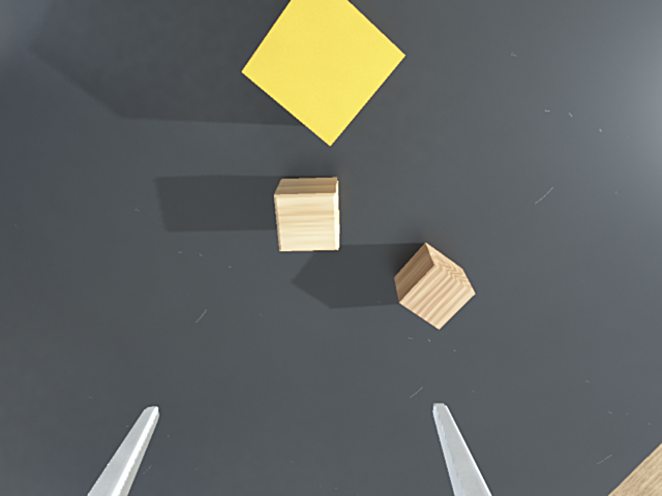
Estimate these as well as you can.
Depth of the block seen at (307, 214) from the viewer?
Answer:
Roughly 22.6 centimeters.
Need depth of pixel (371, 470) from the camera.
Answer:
Roughly 34.4 centimeters.
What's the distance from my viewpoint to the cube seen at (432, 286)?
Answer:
Roughly 24.3 centimeters.
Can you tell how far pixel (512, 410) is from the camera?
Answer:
Roughly 31.5 centimeters.
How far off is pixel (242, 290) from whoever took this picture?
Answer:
Roughly 28.1 centimeters.
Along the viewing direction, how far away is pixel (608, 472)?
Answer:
Roughly 33.7 centimeters.
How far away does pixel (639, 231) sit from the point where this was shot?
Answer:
Roughly 25.7 centimeters.
